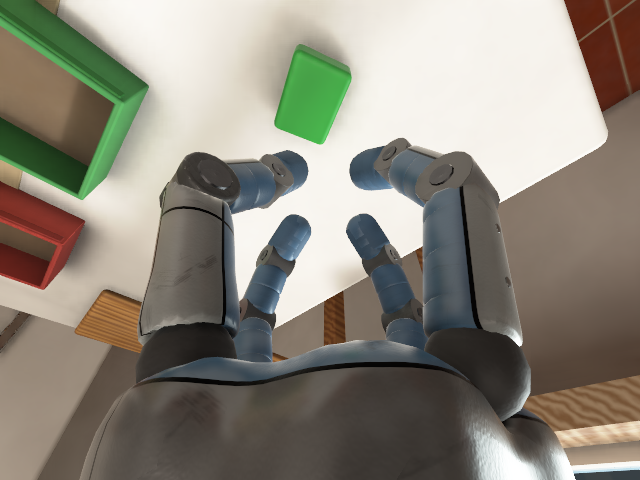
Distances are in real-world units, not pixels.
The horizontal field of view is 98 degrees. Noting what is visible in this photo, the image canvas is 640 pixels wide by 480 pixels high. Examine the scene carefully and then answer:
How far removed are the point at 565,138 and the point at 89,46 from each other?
0.43 metres

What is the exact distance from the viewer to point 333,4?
0.671 ft

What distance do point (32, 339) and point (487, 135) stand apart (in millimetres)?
1683

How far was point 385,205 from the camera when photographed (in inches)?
13.13

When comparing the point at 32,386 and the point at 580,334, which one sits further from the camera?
the point at 32,386

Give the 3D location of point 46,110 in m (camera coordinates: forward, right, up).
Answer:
(0.258, -0.252, 0.119)

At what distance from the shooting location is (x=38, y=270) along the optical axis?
1.307ft

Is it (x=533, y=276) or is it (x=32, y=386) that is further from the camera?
(x=32, y=386)

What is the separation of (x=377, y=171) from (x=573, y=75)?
0.27m

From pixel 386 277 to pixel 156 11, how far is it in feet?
0.84

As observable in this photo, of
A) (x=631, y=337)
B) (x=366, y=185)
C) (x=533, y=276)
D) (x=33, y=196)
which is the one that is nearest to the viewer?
(x=366, y=185)

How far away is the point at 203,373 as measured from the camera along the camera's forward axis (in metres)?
0.04

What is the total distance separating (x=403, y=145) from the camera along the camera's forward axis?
89 millimetres

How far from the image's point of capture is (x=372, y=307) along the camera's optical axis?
4.345 ft

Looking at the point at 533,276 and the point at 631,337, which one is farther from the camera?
the point at 533,276

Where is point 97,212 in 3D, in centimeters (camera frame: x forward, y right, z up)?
(35.0, -27.9, 3.4)

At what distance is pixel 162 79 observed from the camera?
242 mm

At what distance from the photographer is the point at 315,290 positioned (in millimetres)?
460

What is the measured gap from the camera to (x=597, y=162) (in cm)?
91.9

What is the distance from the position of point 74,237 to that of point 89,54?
243 millimetres

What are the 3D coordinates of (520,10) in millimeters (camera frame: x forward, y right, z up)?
(205, 147, 168)

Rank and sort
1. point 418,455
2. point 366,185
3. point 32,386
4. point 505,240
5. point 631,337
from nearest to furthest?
point 418,455 → point 366,185 → point 631,337 → point 505,240 → point 32,386

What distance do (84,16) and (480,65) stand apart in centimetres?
31.3
